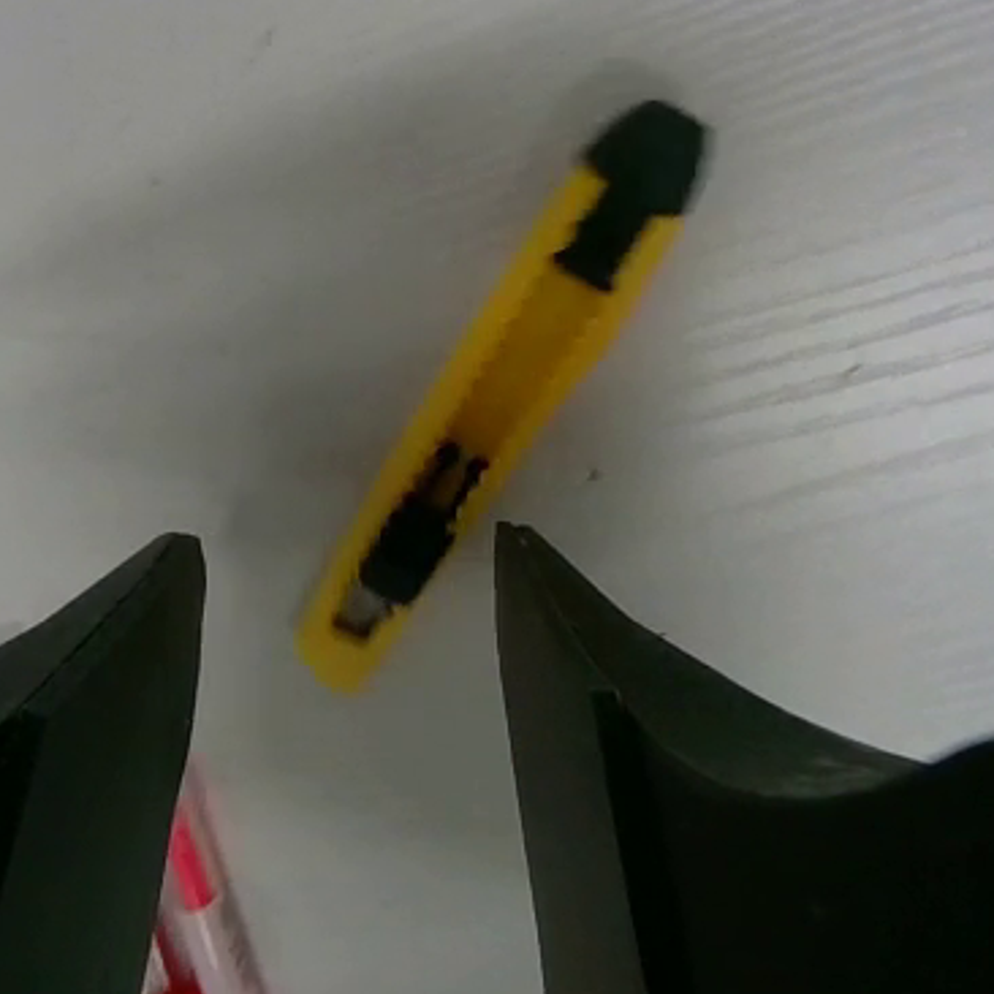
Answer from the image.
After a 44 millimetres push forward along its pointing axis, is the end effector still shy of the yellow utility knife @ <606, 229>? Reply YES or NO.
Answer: NO.
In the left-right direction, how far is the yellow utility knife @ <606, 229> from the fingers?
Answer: For the yellow utility knife @ <606, 229>: 1.3 inches right.
